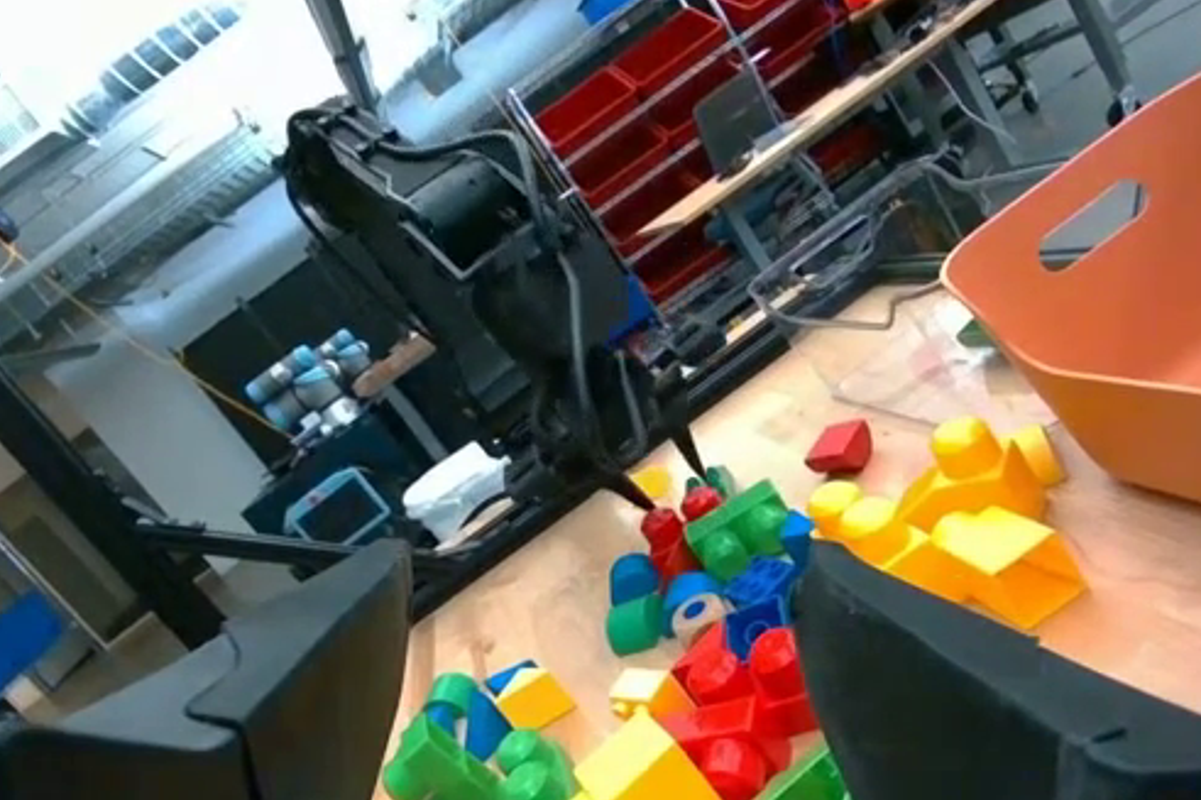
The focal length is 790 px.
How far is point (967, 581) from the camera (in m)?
0.339
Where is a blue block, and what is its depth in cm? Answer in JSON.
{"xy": [637, 578], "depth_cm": 51.1}
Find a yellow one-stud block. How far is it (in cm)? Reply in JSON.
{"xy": [1006, 549], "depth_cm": 31.9}
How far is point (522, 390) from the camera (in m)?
0.721
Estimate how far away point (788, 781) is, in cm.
27.9
